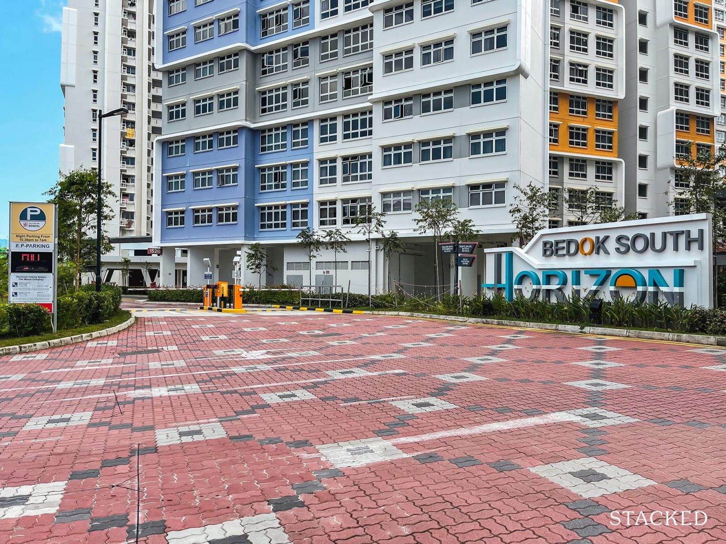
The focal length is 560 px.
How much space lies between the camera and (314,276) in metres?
41.7

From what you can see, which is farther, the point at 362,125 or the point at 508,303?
the point at 362,125

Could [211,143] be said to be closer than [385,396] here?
No

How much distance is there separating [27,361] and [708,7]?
5890 cm

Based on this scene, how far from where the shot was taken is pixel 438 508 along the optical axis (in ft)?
14.1

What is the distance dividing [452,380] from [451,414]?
235cm

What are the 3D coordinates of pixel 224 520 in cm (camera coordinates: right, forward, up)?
(-103, 418, -184)

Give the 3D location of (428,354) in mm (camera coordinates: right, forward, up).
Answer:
(1488, 12766, -1870)

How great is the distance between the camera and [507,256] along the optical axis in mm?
22250

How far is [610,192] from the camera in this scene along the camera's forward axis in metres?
44.2

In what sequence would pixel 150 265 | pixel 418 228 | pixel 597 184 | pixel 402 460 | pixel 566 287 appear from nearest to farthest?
pixel 402 460 → pixel 566 287 → pixel 418 228 → pixel 597 184 → pixel 150 265

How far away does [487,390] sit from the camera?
873 cm

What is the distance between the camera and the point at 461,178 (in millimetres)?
34250

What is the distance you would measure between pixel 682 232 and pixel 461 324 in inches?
312

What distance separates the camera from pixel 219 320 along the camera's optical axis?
2211 cm

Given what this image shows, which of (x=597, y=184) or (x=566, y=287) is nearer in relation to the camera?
(x=566, y=287)

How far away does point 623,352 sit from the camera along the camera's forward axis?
510 inches

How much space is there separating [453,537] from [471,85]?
3337 cm

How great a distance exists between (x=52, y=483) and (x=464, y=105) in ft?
108

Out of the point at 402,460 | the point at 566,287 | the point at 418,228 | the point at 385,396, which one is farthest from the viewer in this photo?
the point at 418,228

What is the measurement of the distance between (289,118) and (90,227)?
19.7 metres

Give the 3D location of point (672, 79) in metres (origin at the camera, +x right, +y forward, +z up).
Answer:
(26.10, 47.47, 16.26)

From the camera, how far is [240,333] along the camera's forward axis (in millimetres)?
17312
